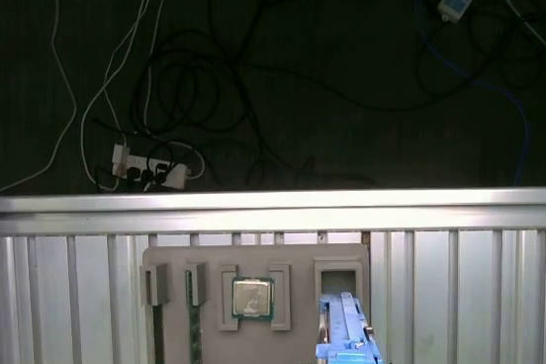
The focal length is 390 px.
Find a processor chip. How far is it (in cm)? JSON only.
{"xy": [251, 292], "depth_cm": 34.3}
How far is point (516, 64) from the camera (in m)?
1.123
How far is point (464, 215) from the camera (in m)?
0.352
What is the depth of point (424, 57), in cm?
113.1
